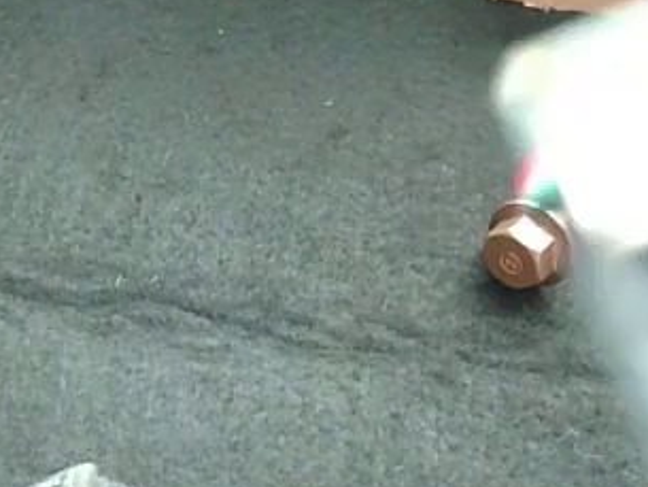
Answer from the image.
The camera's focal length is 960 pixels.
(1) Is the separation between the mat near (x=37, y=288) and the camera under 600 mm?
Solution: yes
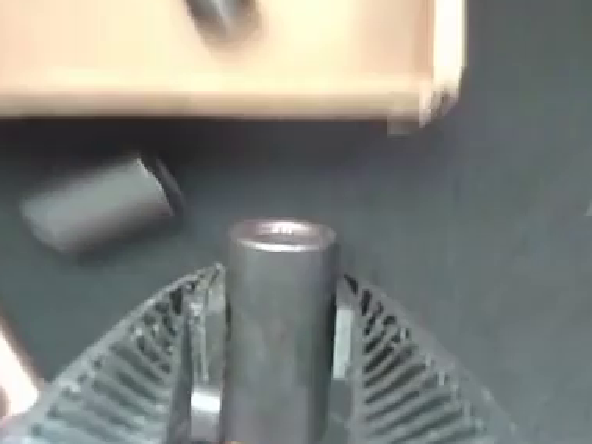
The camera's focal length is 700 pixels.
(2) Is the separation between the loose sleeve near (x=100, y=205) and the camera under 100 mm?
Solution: no
